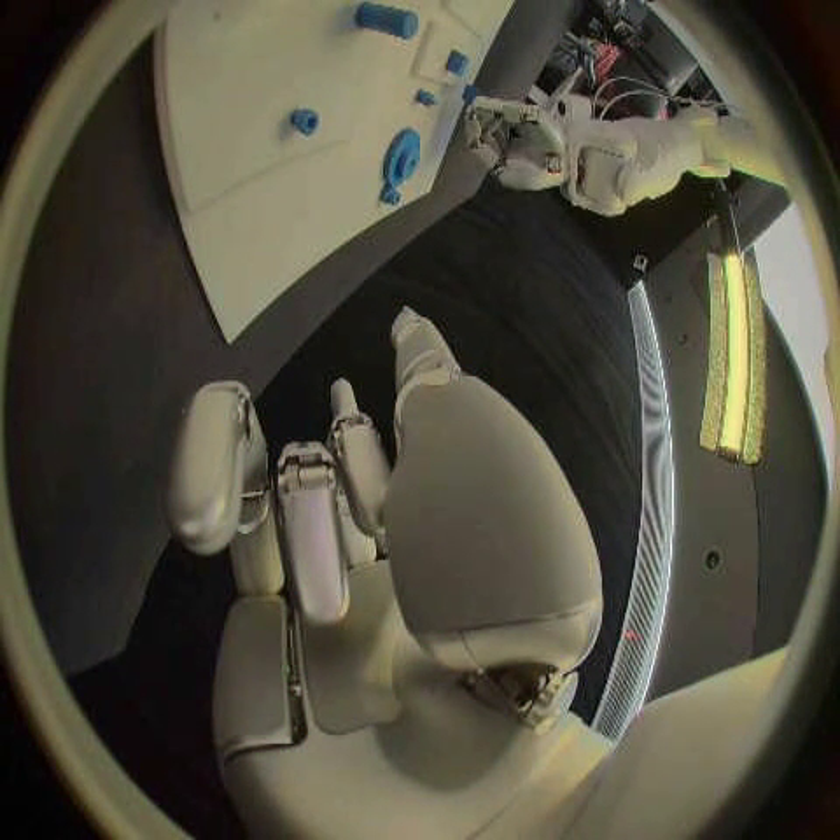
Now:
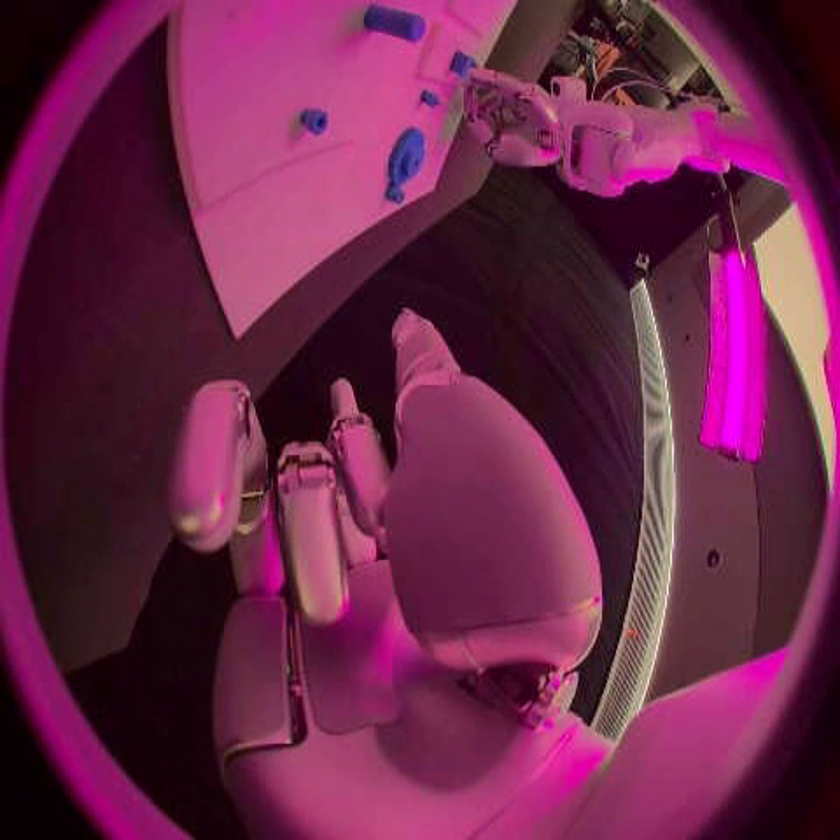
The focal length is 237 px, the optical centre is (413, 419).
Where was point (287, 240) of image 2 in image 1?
[282, 242]
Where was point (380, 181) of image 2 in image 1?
[375, 182]
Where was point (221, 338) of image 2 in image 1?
[215, 341]
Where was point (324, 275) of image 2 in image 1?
[320, 277]
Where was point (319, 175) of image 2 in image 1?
[313, 176]
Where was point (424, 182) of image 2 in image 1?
[420, 183]
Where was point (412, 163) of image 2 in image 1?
[408, 164]
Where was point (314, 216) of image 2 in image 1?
[308, 217]
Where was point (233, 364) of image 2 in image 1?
[228, 367]
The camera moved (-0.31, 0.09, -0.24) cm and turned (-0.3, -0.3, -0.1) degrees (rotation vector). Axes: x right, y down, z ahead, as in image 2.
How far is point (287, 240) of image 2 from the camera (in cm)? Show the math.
Match in image 1: (282, 242)
Lens distortion: too large to triangulate
Estimated depth: about 17.0 cm
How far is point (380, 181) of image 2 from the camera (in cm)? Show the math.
Match in image 1: (375, 182)
Lens distortion: too large to triangulate
Estimated depth: about 22.5 cm
